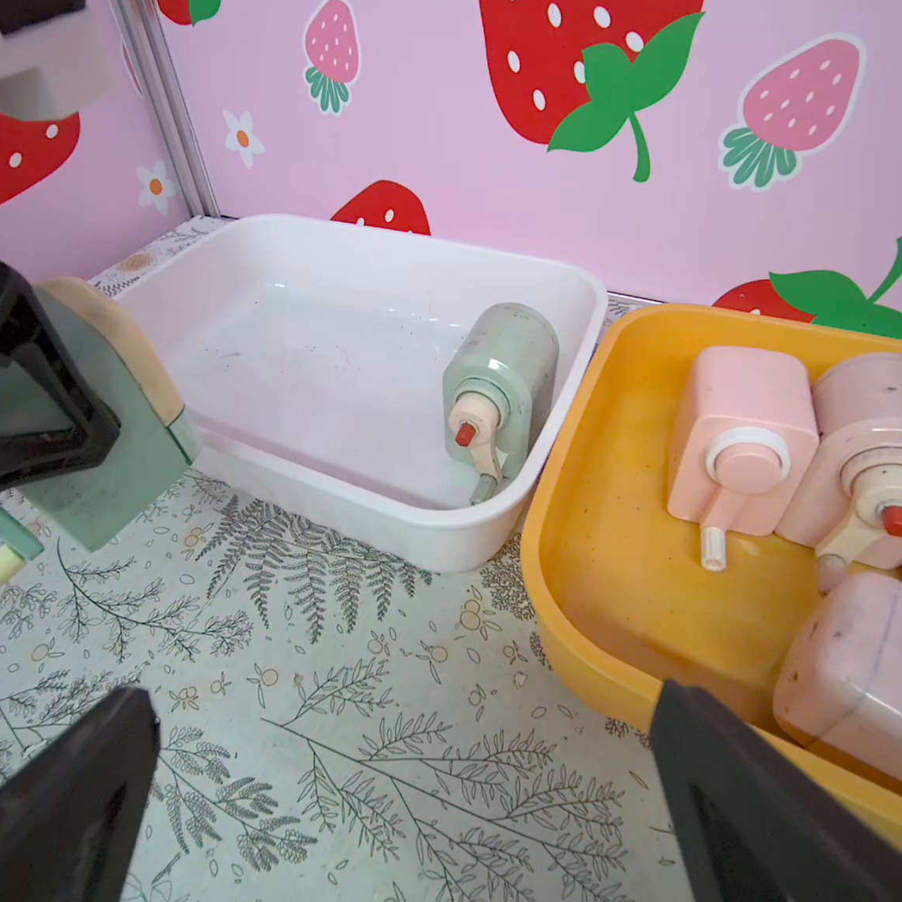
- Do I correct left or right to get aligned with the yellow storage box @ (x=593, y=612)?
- Measured against the claw, the yellow storage box @ (x=593, y=612) lies right.
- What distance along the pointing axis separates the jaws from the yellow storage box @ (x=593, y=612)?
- The approach-axis offset between the TCP and the yellow storage box @ (x=593, y=612) is 5.7 inches.
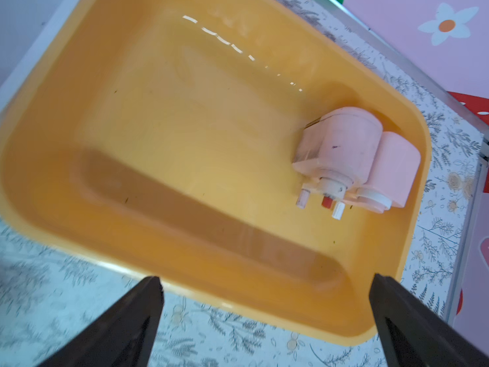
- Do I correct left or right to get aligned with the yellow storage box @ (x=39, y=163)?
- Measured against the claw, the yellow storage box lies left.
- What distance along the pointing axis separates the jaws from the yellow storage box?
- The approach-axis offset between the TCP and the yellow storage box is 3.6 inches.
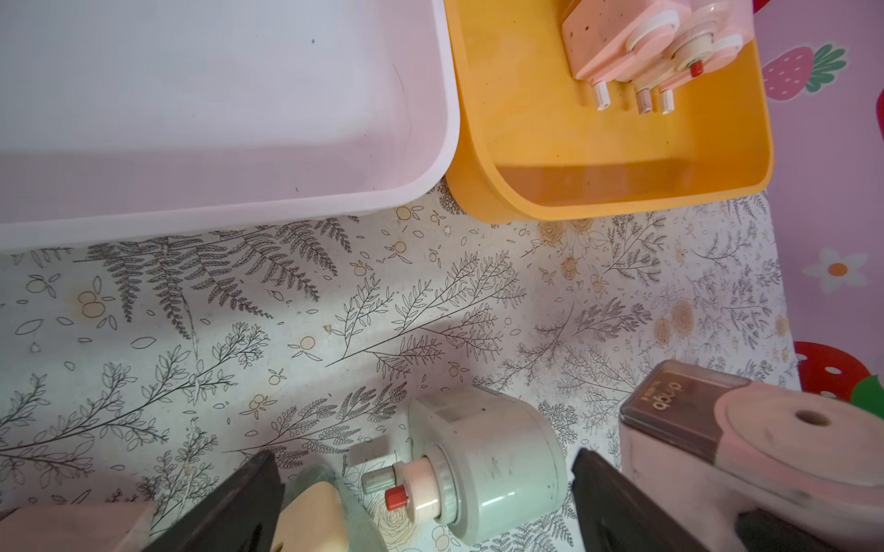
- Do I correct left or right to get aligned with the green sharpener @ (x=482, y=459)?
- Measured against the claw, the green sharpener @ (x=482, y=459) lies right.
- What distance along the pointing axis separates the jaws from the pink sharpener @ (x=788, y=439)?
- The approach-axis offset between the TCP and the pink sharpener @ (x=788, y=439) is 0.8 inches.
